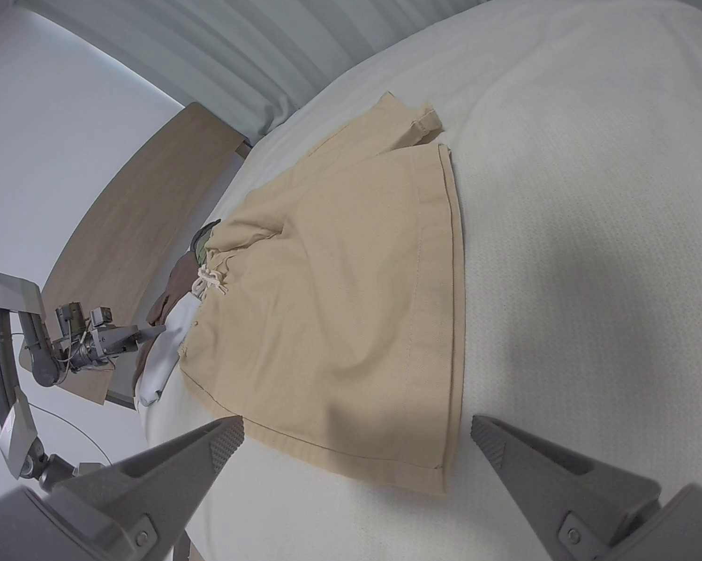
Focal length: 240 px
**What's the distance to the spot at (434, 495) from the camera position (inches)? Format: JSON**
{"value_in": 3.1}

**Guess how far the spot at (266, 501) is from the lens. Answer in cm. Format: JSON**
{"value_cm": 12.9}

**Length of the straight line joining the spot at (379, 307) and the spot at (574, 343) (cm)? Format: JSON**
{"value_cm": 10.1}

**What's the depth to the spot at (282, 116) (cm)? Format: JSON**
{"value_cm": 115.7}

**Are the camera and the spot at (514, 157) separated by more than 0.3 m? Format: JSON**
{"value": false}

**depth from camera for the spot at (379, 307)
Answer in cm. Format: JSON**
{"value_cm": 14.2}

